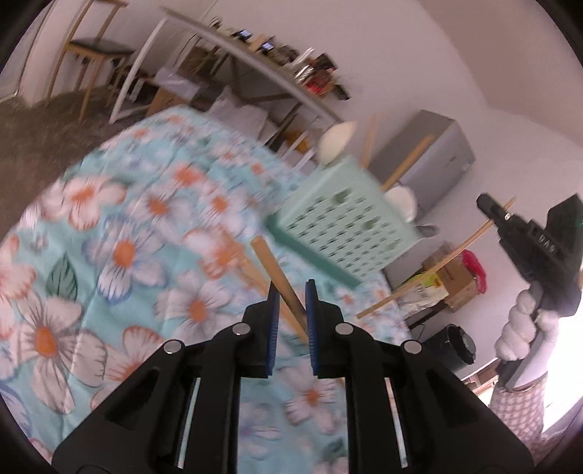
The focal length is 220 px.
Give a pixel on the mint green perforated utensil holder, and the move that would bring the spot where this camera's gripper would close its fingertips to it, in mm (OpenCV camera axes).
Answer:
[346, 222], offset (68, -46, 145)

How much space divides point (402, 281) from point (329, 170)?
217.8cm

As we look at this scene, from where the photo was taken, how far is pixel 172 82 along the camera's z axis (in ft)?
2.921

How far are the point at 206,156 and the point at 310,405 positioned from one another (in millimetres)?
307

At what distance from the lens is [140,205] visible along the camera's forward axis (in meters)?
0.148

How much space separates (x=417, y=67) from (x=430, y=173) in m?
1.268

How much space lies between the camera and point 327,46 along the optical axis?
160.9cm

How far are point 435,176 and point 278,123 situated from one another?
1.540 metres

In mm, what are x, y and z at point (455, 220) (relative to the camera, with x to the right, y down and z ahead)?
(1623, -111, 1805)

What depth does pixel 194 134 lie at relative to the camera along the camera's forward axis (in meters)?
0.306

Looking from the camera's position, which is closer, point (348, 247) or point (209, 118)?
point (348, 247)

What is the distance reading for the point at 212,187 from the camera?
9.08 inches

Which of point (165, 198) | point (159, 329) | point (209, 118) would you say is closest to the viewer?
point (159, 329)

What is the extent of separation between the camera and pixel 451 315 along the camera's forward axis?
1.415 meters

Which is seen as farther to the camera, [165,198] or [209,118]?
[209,118]

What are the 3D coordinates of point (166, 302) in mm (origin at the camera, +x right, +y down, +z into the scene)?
(-83, 46, 125)

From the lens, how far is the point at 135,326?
99mm

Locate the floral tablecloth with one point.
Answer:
(128, 255)

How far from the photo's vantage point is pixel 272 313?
0.290ft

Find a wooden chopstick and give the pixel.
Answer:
(272,268)
